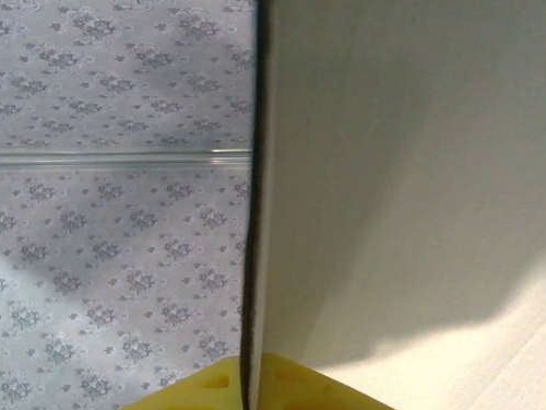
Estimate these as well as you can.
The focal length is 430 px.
**Tell me the distance from the viewpoint to pixel <245, 382>. Measure in meters. Digits only.**
0.076

**Along the viewing direction, how far away is pixel <154, 91>? Measure in meters. Digits only.**
0.652

**What distance is pixel <122, 73> from the camera at? Measure in meters. Digits only.**
0.609

**Straight-line distance, pixel <154, 91> to pixel <94, 178>? Measure in meters. Digits only.**
0.254

**how far between pixel <119, 343> and pixel <122, 73>
Measure in meters. Digits only.**
0.437

**How far does the camera sit from pixel <119, 343>? Measure in meters. Digits only.**
0.701

**Please determine how far apart pixel <95, 270> and pixel <169, 350> are. Measure in meters. Digits only.**
0.196

